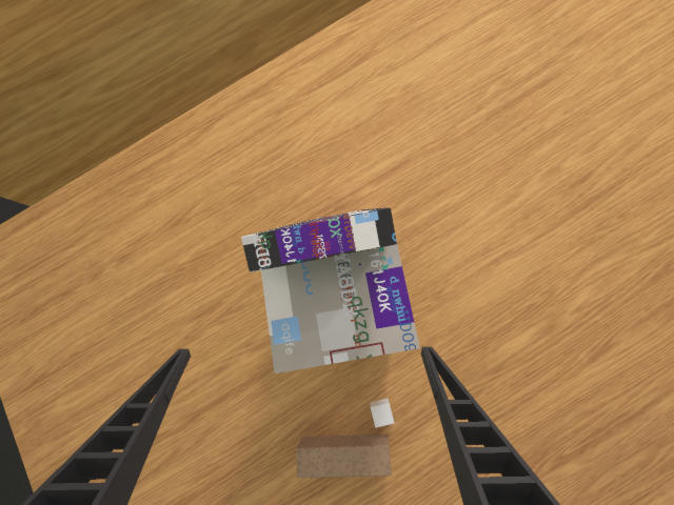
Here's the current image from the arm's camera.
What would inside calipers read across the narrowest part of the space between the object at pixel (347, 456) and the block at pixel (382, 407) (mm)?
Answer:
14 mm.
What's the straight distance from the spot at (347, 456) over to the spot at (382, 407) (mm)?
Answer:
63 mm.
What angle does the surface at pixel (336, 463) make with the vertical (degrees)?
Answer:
90 degrees.
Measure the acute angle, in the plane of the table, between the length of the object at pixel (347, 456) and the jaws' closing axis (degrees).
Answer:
3 degrees.
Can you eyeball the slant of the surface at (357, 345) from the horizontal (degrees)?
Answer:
0 degrees.
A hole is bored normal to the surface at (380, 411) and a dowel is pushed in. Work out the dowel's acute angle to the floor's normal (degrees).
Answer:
1 degree.
